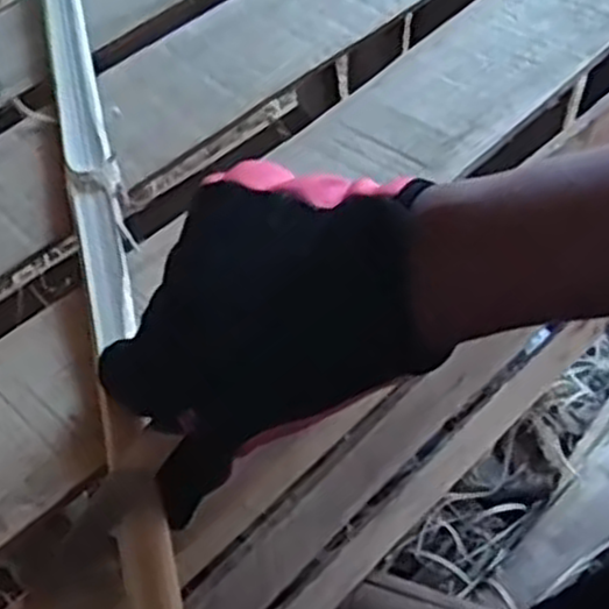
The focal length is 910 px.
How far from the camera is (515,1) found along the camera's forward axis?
1.901 feet

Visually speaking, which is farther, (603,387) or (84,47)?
(603,387)

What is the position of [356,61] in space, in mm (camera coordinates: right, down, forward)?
(46, -219, 810)

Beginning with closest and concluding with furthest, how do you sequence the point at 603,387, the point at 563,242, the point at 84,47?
the point at 563,242, the point at 84,47, the point at 603,387

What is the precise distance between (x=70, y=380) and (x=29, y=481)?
0.166ft

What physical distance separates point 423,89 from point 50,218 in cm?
22.7

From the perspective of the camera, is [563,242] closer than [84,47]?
Yes

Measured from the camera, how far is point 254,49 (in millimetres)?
555

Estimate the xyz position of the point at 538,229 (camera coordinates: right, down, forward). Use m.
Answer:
(0.078, -0.025, 0.308)

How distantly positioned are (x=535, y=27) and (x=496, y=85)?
0.215 feet

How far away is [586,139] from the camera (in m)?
0.519

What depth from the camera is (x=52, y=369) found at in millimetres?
405

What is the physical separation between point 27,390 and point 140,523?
0.310ft

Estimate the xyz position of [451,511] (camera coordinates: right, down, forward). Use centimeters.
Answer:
(12.5, 17.8, 80.1)

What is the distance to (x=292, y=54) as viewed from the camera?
550mm

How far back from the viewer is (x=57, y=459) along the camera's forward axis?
37.7cm

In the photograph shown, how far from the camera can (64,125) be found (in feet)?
1.636

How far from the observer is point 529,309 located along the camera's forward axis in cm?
31.7

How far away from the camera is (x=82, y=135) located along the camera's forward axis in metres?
0.491

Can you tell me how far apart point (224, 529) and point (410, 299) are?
0.597 ft

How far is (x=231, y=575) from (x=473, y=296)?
25.1 cm

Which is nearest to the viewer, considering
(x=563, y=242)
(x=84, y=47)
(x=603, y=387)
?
(x=563, y=242)
